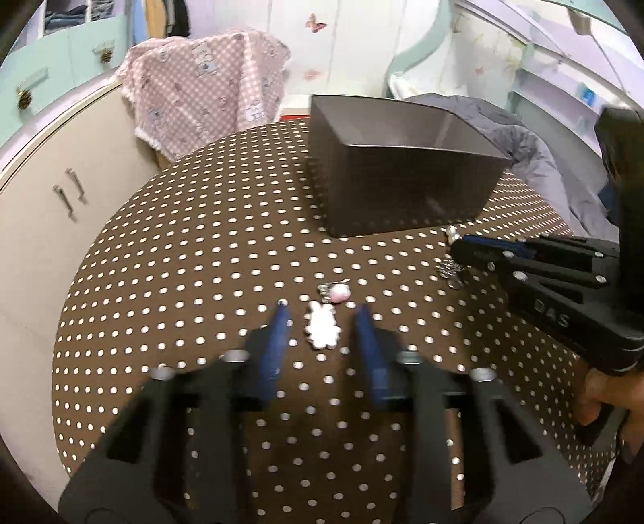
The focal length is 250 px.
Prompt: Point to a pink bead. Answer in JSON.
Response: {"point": [339, 292]}

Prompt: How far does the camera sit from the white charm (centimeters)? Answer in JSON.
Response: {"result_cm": 11.9}

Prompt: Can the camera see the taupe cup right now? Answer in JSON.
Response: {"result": false}

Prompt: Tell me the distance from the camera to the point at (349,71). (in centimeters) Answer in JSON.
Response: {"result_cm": 126.0}

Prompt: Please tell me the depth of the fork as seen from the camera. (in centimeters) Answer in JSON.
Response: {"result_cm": null}

